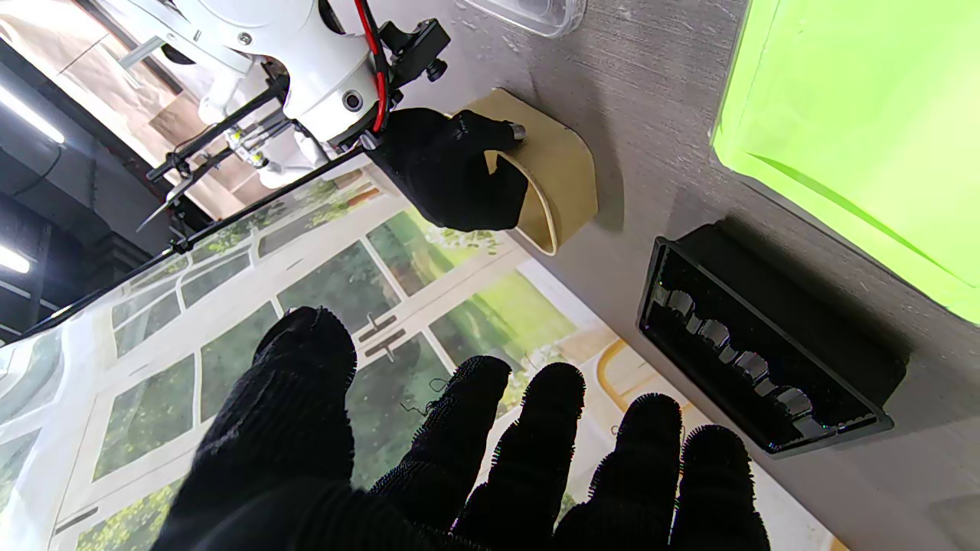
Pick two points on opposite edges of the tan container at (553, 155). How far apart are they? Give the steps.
True span ≈ 13.9 cm
Opposite edges: (511, 95), (573, 234)
Span in the image = √((573 − 511)² + (234 − 95)²) = 152 px
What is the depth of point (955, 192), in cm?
12.8
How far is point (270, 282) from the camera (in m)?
0.846
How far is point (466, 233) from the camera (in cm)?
75.0
